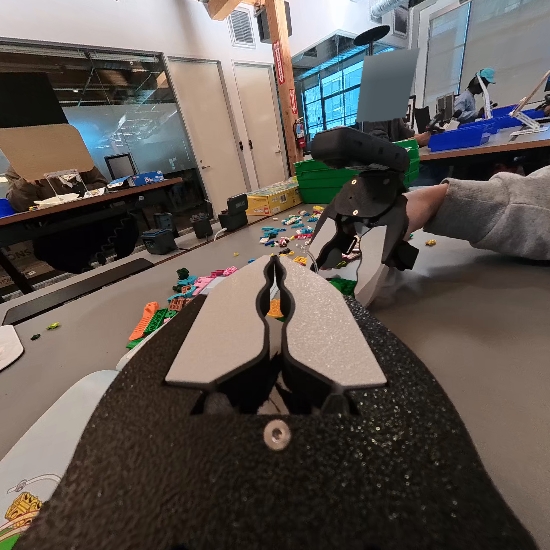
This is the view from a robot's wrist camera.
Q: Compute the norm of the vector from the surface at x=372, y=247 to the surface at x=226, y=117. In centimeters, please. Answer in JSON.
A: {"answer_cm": 491.9}
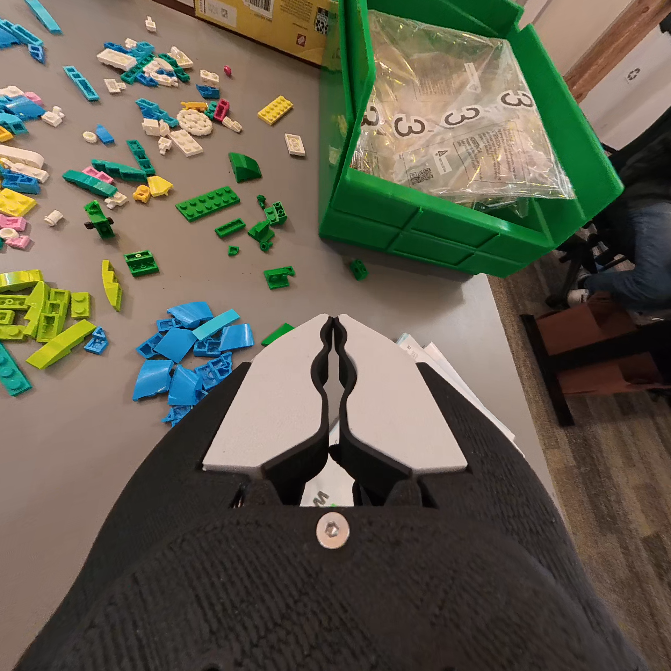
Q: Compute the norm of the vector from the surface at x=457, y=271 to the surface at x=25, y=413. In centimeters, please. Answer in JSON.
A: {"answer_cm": 35.6}
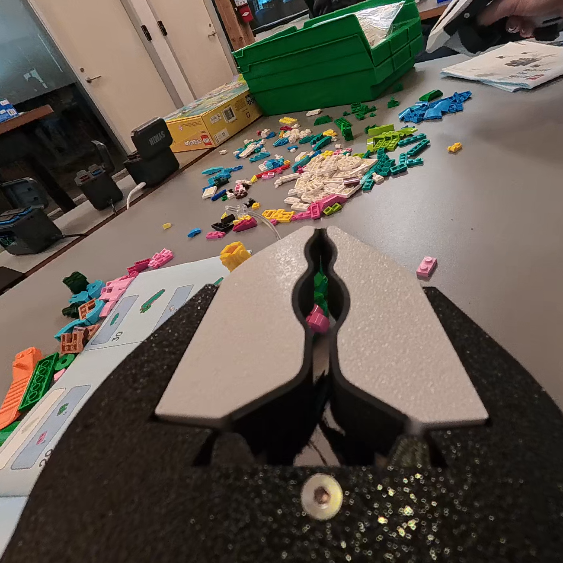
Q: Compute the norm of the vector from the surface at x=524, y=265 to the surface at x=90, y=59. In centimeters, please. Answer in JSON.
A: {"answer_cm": 461.2}
